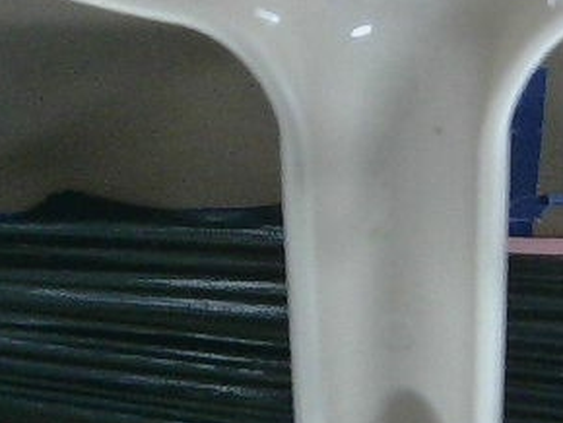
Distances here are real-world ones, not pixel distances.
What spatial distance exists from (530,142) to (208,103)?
89 mm

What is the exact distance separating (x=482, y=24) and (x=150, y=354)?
0.132 meters

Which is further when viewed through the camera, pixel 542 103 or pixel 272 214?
pixel 272 214

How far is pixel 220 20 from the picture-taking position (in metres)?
0.140

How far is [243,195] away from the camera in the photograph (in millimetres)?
269

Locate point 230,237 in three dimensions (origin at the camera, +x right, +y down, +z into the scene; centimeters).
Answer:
(-1.5, 0.7, 26.0)

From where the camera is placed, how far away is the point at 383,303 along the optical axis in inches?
5.57

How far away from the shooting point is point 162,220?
27.2 cm

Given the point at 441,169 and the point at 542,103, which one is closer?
the point at 441,169

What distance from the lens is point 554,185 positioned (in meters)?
0.253

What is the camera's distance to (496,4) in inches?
5.48

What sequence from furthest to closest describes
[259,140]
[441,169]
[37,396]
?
[259,140]
[37,396]
[441,169]

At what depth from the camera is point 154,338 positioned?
0.238m

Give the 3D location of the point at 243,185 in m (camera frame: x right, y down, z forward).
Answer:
(-0.011, -0.008, 0.266)

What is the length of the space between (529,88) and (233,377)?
0.107 metres

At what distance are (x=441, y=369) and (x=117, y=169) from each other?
0.150 meters

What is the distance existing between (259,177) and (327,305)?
0.125 meters

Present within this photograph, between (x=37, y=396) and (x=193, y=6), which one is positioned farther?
(x=37, y=396)

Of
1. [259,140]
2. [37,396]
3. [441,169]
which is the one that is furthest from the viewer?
[259,140]

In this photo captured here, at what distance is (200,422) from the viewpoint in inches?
8.64

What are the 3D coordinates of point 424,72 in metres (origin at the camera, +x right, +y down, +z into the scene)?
(0.022, -0.022, 0.141)

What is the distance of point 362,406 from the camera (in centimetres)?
14.5

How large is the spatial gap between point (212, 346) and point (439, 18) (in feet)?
0.396
